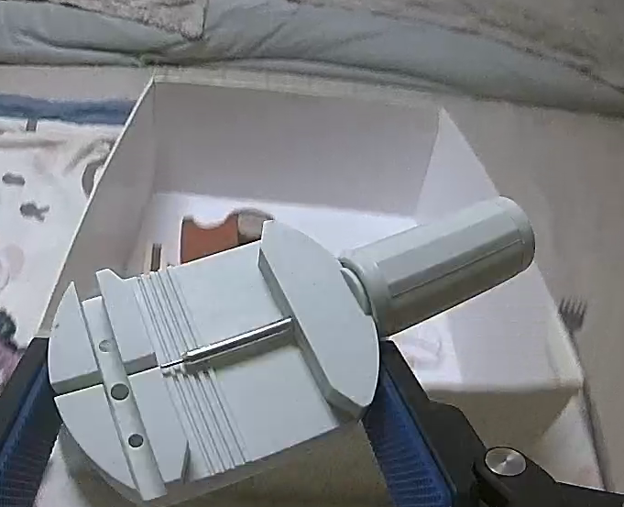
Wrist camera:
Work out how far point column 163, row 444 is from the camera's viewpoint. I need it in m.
0.095
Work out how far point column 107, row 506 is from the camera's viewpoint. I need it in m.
0.271
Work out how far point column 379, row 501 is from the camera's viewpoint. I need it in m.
0.305
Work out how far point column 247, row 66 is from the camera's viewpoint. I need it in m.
0.855
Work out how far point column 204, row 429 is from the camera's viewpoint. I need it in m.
0.100
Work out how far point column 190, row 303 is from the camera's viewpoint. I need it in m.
0.114
